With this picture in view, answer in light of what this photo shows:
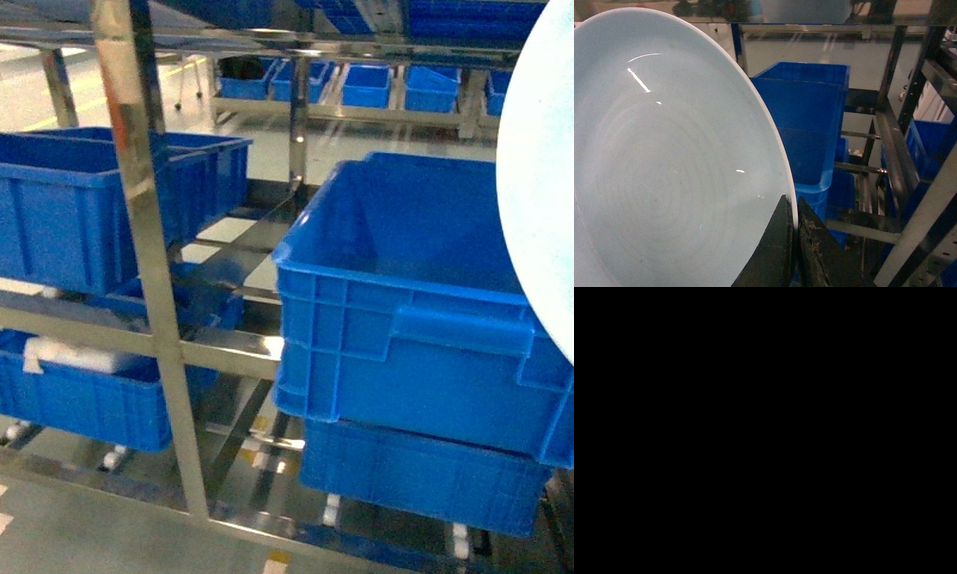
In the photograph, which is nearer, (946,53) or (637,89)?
(637,89)

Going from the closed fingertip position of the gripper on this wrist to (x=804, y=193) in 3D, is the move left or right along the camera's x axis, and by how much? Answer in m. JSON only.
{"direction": "right", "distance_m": 0.041}

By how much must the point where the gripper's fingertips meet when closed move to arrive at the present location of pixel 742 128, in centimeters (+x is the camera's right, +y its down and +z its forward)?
(-2.1, -3.2, 0.1)

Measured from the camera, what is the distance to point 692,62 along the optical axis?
10.7 cm

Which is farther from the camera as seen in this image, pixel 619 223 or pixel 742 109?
pixel 619 223

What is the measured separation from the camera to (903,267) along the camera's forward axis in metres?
0.55

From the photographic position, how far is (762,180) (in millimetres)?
99

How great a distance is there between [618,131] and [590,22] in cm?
5.6

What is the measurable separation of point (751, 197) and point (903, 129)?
99.6 cm

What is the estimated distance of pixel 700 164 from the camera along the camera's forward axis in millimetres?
119

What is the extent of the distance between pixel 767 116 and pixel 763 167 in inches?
0.87

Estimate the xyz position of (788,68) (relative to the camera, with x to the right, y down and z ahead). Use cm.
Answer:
(9.3, -37.5, 111.1)

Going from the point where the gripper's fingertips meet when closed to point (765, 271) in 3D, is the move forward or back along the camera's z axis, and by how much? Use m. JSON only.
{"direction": "back", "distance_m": 0.038}

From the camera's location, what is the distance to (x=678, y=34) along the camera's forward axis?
9.7cm

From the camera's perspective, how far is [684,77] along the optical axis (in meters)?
0.11

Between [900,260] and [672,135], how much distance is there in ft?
1.91

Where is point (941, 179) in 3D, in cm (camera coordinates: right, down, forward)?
(25.7, 4.6, 35.6)

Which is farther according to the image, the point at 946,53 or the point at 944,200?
the point at 946,53

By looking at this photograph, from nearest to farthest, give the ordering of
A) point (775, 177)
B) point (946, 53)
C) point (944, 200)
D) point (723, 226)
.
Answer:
1. point (775, 177)
2. point (723, 226)
3. point (944, 200)
4. point (946, 53)

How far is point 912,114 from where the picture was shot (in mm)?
907

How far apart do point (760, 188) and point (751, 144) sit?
19mm

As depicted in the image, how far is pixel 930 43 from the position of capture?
2.689ft

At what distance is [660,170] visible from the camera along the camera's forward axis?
13.0 centimetres

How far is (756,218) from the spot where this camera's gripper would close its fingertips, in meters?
0.02

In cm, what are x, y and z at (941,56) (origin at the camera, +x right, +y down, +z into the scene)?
(59.4, -31.8, 82.1)

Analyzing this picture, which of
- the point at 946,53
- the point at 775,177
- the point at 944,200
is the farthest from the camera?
the point at 946,53

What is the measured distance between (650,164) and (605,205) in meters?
0.04
